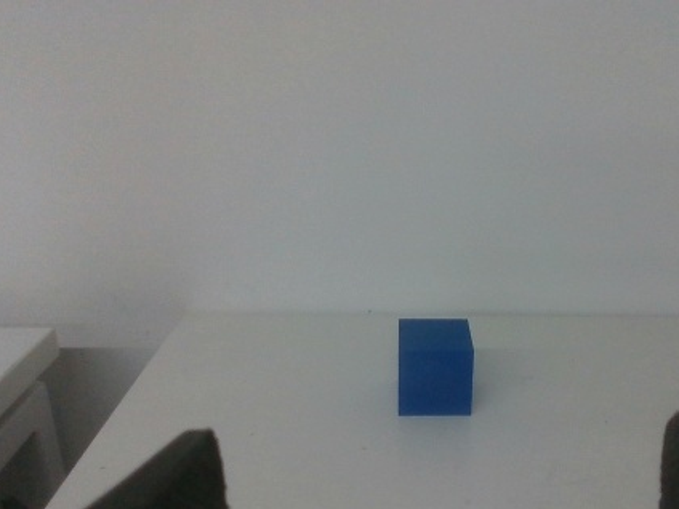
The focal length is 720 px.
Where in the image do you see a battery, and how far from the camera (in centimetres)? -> I can't answer that: there isn't a battery in the photo.
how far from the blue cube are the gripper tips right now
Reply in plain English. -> The fingertips are 36.0 cm from the blue cube.
